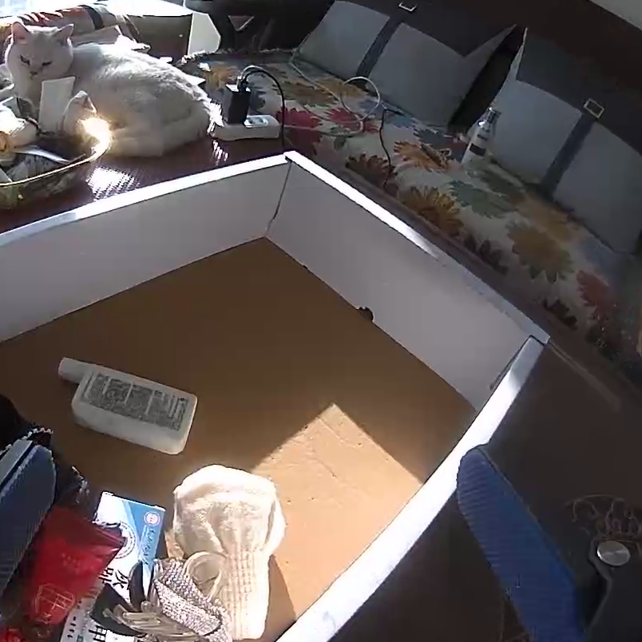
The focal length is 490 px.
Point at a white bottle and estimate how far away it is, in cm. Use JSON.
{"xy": [136, 405], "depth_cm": 33.1}
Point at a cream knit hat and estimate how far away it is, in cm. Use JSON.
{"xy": [232, 529], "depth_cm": 25.5}
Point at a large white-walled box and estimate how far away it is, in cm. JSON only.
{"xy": [53, 253], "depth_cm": 34.2}
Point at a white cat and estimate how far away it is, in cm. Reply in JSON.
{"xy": [101, 85], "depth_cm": 78.4}
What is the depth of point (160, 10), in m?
1.295
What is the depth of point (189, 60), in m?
1.205
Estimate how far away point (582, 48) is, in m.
1.025
